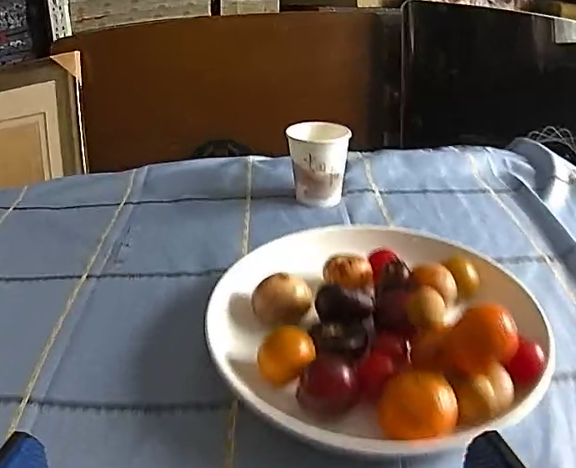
Input: At what distance from the camera does the white paper cup at column 318, row 162 appear?
A. 12in
B. 23in
Output: B
Input: Please report the distance between the lens and the spot at pixel column 82, row 262.
A. 20in
B. 39in
Output: A
Input: Quick check: how far is the white paper cup at column 318, row 162 from the white bowl at column 237, row 347?
A. 16in
B. 11in
Output: B
Input: Give me the range from the camera to the white bowl at column 237, row 347.
A. 14in
B. 31in
Output: A
Input: Report the depth value at the spot at pixel column 279, row 113.
A. 34in
B. 55in
C. 88in
Output: B
Input: which is nearer, the spot at pixel column 339, row 384 or the spot at pixel column 308, row 207
A. the spot at pixel column 339, row 384
B. the spot at pixel column 308, row 207
Output: A
